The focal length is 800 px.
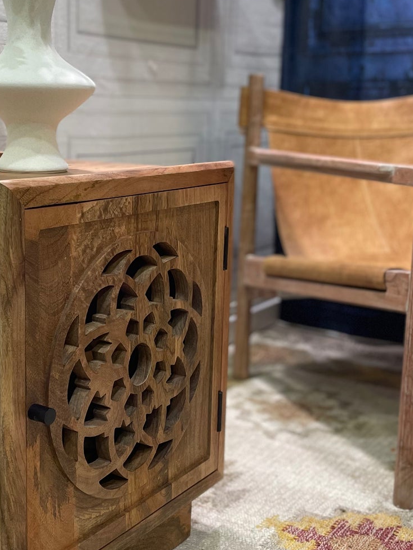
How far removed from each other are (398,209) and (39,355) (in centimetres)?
143

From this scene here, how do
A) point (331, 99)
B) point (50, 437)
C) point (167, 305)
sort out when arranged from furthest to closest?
point (331, 99) → point (167, 305) → point (50, 437)

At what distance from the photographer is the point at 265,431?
178 cm

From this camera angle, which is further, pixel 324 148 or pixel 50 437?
pixel 324 148

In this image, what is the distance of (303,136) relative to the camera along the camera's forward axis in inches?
82.3

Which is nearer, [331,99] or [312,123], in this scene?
[312,123]

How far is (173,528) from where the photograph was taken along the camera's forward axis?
127 cm

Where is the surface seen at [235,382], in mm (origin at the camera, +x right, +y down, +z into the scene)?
(74, 279, 2091)

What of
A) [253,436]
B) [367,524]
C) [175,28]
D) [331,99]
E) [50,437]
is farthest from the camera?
[331,99]

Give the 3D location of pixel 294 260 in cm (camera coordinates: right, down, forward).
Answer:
(20, -3, 184)

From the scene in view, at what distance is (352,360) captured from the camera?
2.33 metres

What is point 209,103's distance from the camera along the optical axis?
2.24 m

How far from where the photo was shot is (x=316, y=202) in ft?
6.92

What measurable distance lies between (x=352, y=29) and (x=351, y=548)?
1641 mm

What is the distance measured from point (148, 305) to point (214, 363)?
9.4 inches

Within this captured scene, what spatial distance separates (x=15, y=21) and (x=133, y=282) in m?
0.37

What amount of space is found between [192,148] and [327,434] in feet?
2.83

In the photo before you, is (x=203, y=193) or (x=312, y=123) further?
(x=312, y=123)

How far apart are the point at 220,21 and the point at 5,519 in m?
1.69

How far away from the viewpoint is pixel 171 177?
1.08m

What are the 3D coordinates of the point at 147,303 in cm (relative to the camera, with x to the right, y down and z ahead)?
(-8, 4, 107)

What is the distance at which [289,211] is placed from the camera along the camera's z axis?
81.1 inches

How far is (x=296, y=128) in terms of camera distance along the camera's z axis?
2.07 meters
